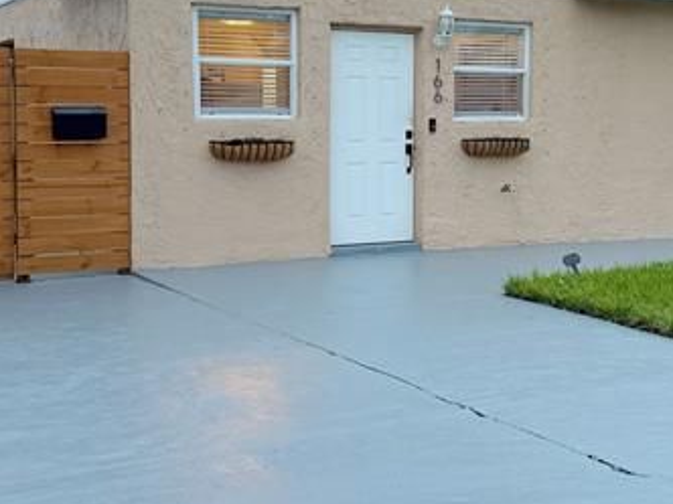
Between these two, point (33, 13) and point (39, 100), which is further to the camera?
point (33, 13)

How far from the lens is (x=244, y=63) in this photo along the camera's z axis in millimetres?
9872

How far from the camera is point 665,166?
1196 centimetres

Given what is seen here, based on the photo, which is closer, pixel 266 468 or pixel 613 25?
pixel 266 468

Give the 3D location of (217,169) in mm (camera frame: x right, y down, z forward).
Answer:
(-1028, -740, 9783)

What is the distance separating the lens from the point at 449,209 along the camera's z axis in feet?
35.8

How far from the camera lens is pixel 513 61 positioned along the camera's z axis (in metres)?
11.2

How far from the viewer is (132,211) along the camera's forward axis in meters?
9.50

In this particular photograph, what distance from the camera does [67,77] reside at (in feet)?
29.9

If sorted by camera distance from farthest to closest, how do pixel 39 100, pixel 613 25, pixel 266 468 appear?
pixel 613 25, pixel 39 100, pixel 266 468

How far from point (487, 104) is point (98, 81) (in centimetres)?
395

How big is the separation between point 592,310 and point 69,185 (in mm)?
4406

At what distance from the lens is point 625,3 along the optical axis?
452 inches

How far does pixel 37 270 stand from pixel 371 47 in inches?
144

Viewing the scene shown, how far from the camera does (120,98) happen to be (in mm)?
9326

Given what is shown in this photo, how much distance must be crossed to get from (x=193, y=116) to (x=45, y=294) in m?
2.04

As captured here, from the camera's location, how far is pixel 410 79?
10.6m

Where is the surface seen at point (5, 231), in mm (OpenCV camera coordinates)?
(-2619, -179, 9103)

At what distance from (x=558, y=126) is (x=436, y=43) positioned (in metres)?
1.70

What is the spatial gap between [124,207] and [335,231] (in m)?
2.04

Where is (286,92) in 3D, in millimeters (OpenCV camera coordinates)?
(-447, -1471, 10077)

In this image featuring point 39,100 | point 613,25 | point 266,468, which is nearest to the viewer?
point 266,468
